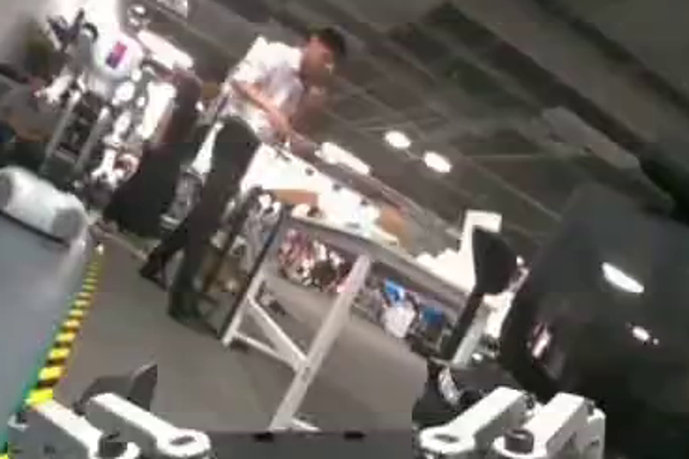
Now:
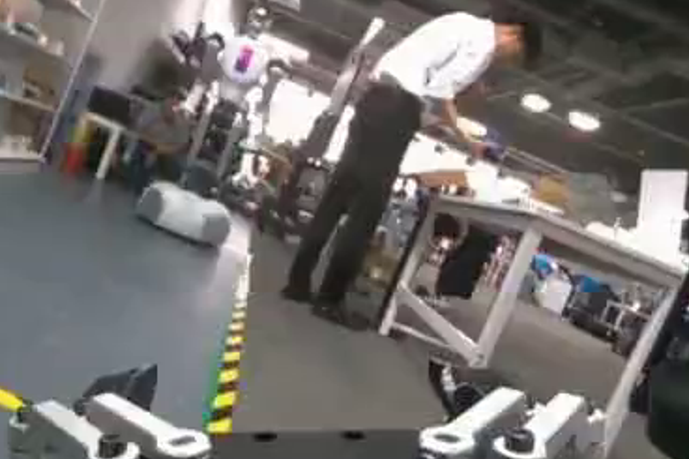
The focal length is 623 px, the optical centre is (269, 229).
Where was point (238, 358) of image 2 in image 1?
[66, 355]
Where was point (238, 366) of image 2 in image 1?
[64, 363]
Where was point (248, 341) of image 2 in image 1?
[80, 339]
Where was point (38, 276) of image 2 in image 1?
out of view
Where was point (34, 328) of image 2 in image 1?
out of view
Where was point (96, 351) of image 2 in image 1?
out of view
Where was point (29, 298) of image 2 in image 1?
out of view
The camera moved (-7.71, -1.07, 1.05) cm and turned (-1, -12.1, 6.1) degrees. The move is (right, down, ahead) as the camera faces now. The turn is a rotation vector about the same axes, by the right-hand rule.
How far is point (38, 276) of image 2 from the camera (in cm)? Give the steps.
Same point in image 1: out of view, so can't triangulate
Estimated depth ≈ 207.6 cm
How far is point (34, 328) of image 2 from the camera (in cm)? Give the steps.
Same point in image 1: out of view, so can't triangulate
Estimated depth ≈ 160.3 cm
